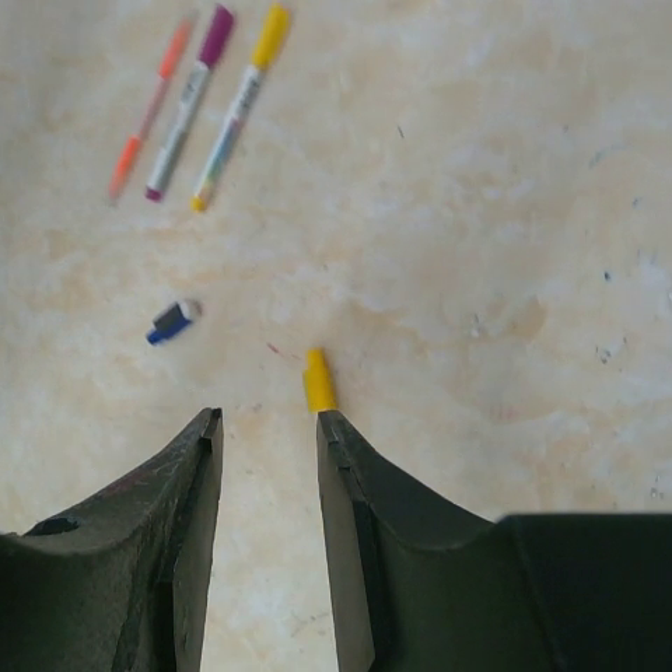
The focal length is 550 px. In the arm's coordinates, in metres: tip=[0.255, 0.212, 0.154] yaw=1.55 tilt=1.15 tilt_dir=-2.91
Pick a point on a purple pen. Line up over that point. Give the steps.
Purple pen: at (221, 24)
Going straight down, the gripper lands at: (418, 434)
Offset right in the image ≈ -0.116 m
Offset up in the image ≈ 0.278 m
Image right, in the arm's axes = (cos(yaw), sin(yaw)) = (cos(1.55), sin(1.55)) = (0.021, 1.000)
Image up, in the arm's axes = (-sin(yaw), cos(yaw)) = (-1.000, 0.021)
Move = offset right * image right + offset up * image up = -0.116 * (0.021, 1.000) + 0.278 * (-1.000, 0.021) = (-0.280, -0.110) m
Goal = tip + move = (0.255, 0.212) + (-0.280, -0.110) = (-0.025, 0.102) m
Distance to move = sqrt((-0.280)^2 + (-0.110)^2) = 0.301 m
Lined up to begin with (within 0.02 m)? 0.301 >= 0.02, so no
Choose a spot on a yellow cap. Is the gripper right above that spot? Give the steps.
Yellow cap: at (275, 31)
Going straight down, the gripper lands at: (418, 434)
Offset right in the image ≈ -0.075 m
Offset up in the image ≈ 0.255 m
Image right, in the arm's axes = (cos(yaw), sin(yaw)) = (cos(1.55), sin(1.55)) = (0.021, 1.000)
Image up, in the arm's axes = (-sin(yaw), cos(yaw)) = (-1.000, 0.021)
Move = offset right * image right + offset up * image up = -0.075 * (0.021, 1.000) + 0.255 * (-1.000, 0.021) = (-0.257, -0.070) m
Goal = tip + move = (0.255, 0.212) + (-0.257, -0.070) = (-0.002, 0.142) m
Distance to move = sqrt((-0.257)^2 + (-0.070)^2) = 0.266 m
Lined up (within 0.02 m)? 0.266 >= 0.02, so no
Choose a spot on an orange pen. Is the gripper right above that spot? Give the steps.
Orange pen: at (178, 42)
Going straight down, the gripper lands at: (418, 434)
Offset right in the image ≈ -0.160 m
Offset up in the image ≈ 0.286 m
Image right, in the arm's axes = (cos(yaw), sin(yaw)) = (cos(1.55), sin(1.55)) = (0.021, 1.000)
Image up, in the arm's axes = (-sin(yaw), cos(yaw)) = (-1.000, 0.021)
Move = offset right * image right + offset up * image up = -0.160 * (0.021, 1.000) + 0.286 * (-1.000, 0.021) = (-0.289, -0.154) m
Goal = tip + move = (0.255, 0.212) + (-0.289, -0.154) = (-0.034, 0.058) m
Distance to move = sqrt((-0.289)^2 + (-0.154)^2) = 0.327 m
Lined up (within 0.02 m)? 0.327 >= 0.02, so no
